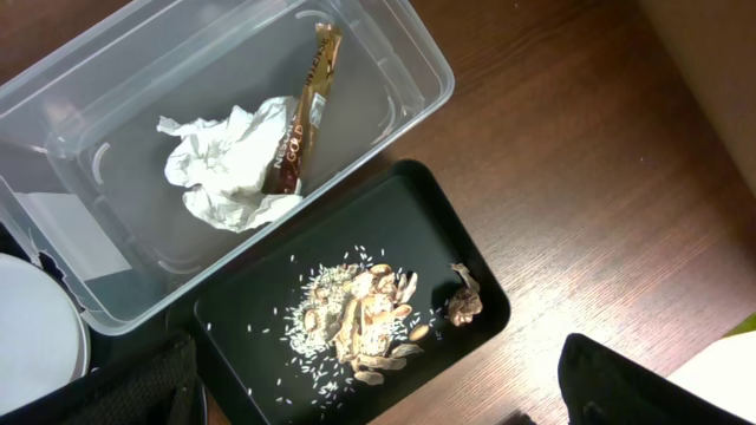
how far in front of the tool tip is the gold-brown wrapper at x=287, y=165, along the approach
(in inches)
9.7 in.
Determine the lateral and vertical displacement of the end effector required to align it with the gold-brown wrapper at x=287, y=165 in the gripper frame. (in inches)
3.0 in to the left, then 1.2 in down.
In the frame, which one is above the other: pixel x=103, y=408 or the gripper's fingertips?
The gripper's fingertips.
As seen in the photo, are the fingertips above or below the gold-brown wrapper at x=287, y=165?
Below.
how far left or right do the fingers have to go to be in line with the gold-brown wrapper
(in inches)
3.0 in to the left.
